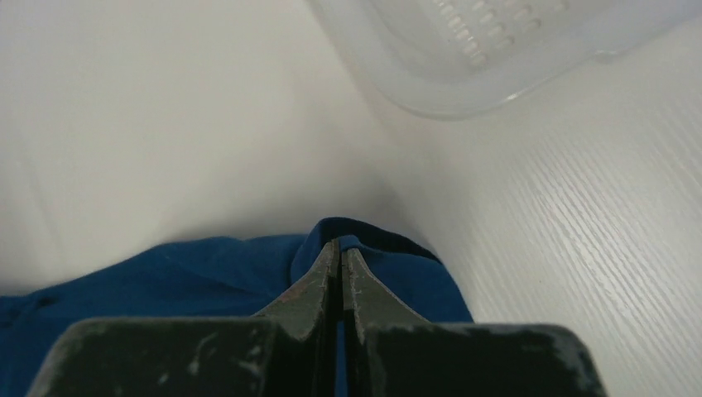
Q: Identify whichever of the spot at pixel (669, 342) and the spot at pixel (266, 74) lies farther from the camera.
A: The spot at pixel (266, 74), it's more distant.
Q: Compute the norm of the vector from the spot at pixel (129, 103) to the spot at pixel (103, 145). In cm, please.
A: That's roughly 5.0 centimeters.
Q: The spot at pixel (71, 267) — depth, in cm?
A: About 34.3 centimeters from the camera.
